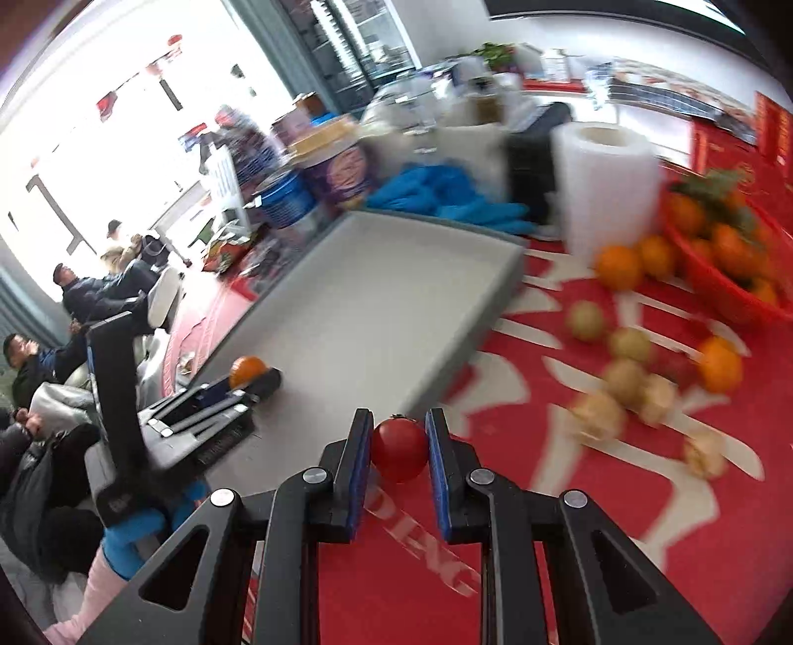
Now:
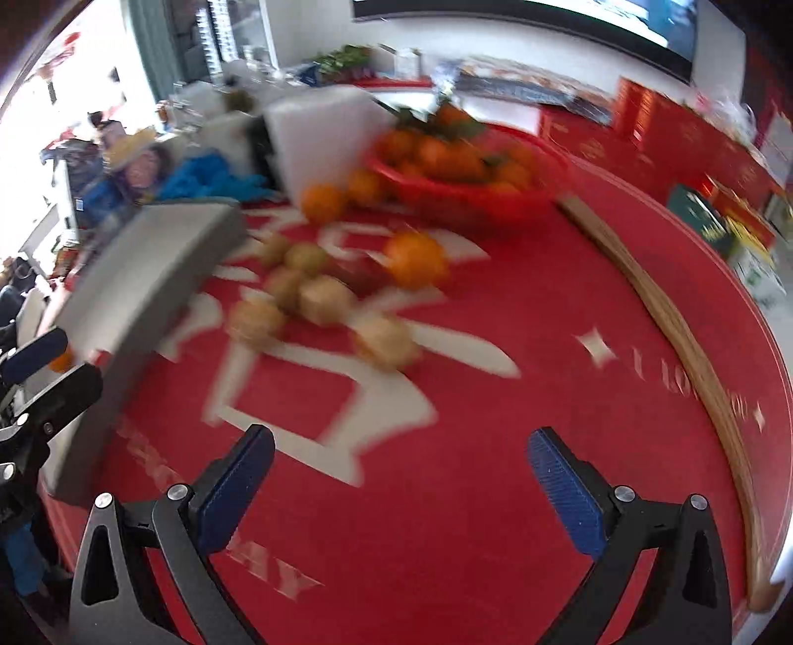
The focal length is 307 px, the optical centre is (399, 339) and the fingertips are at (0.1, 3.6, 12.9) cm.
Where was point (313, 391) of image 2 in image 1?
[638, 492]
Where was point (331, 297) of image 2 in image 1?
[671, 402]
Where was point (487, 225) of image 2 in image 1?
[754, 325]
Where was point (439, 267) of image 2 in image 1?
[740, 376]
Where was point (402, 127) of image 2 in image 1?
[684, 193]
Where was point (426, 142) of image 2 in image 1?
[725, 232]
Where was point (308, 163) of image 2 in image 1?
[603, 214]
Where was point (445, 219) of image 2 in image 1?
[725, 313]
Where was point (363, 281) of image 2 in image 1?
[682, 380]
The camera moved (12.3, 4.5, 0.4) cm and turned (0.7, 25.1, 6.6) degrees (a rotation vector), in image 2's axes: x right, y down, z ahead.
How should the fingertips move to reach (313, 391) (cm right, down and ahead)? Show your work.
Match in image 1: (638, 492)
Lens distortion: too large to triangulate
Depth ≈ 15.0 cm
Right of the camera = (x - centre x) * depth / focal length = (313 - 399) * 15.0 / 307 = -4.2 cm
Down from the camera = (y - centre y) * depth / focal length = (391 - 339) * 15.0 / 307 = 2.5 cm
From the fingertips = (right, down, depth) - fingertips = (-4.2, 2.5, 15.0) - (0.1, 3.6, 12.9) = (-4.3, -1.1, 2.1) cm
If I closed now, would that point be between the fingertips? no
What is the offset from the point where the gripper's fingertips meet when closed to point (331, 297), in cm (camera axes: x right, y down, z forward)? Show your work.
Match in image 1: (671, 402)
Lens distortion: too large to triangulate
Depth ≈ 16.6 cm
Right of the camera = (x - centre x) * depth / focal length = (331 - 399) * 16.6 / 307 = -3.7 cm
Down from the camera = (y - centre y) * depth / focal length = (297 - 339) * 16.6 / 307 = -2.3 cm
From the fingertips = (right, down, depth) - fingertips = (-3.7, -2.3, 16.6) - (0.1, 3.6, 12.9) = (-3.8, -5.9, 3.7) cm
If I closed now, would that point be between the fingertips? no
